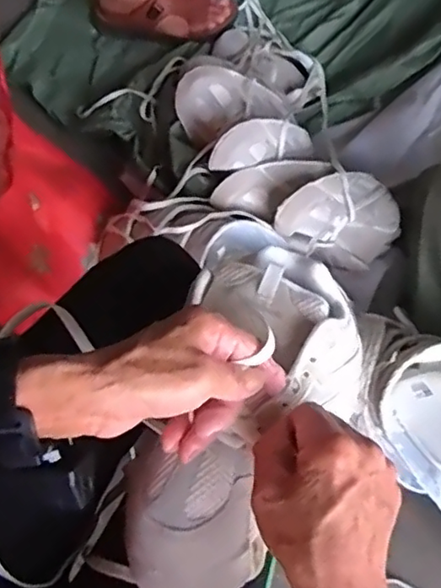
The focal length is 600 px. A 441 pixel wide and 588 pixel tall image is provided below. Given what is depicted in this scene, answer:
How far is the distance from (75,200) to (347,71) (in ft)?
2.095

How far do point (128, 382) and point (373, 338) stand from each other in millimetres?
544

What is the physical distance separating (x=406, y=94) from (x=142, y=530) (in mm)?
988

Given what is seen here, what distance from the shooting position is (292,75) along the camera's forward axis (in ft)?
3.673

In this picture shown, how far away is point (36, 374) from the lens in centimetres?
29.0

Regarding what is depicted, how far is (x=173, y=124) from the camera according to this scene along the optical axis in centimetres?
98.5

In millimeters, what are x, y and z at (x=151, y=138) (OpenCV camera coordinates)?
(-128, -283, 1076)

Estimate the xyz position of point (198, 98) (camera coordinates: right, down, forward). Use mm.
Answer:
(-37, -313, 947)

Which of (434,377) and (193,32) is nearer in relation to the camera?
(434,377)

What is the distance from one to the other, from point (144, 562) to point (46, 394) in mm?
148

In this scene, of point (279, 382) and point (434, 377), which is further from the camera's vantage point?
point (434, 377)

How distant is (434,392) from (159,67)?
769mm

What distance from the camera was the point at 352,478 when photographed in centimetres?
31.3

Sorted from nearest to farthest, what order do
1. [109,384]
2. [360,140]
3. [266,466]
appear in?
[109,384], [266,466], [360,140]

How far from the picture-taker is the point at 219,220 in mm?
848

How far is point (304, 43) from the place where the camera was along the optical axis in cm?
122.0

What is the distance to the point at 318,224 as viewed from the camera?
85.3cm

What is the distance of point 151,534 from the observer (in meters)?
0.361

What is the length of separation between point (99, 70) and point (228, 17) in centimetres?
29.2

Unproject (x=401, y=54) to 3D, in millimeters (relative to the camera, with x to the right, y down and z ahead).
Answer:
(340, -453, 1136)

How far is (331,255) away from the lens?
3.021 feet

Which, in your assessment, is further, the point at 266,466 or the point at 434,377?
the point at 434,377

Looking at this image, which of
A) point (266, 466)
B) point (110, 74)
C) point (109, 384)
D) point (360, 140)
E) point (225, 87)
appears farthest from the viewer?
point (110, 74)
